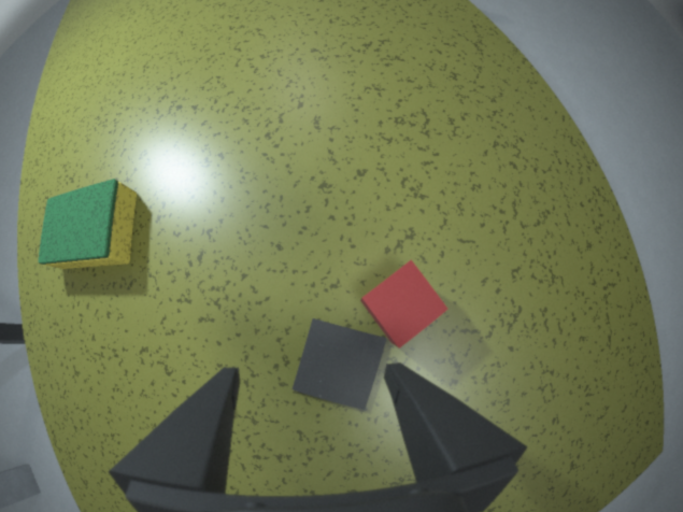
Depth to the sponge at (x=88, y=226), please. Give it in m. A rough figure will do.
0.18m
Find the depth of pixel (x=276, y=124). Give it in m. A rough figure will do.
0.22m
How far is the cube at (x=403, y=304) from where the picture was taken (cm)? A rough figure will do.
16cm
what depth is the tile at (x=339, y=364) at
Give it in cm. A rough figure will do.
18cm
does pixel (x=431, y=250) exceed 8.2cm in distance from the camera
yes
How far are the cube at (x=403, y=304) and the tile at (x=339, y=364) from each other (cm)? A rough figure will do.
6cm
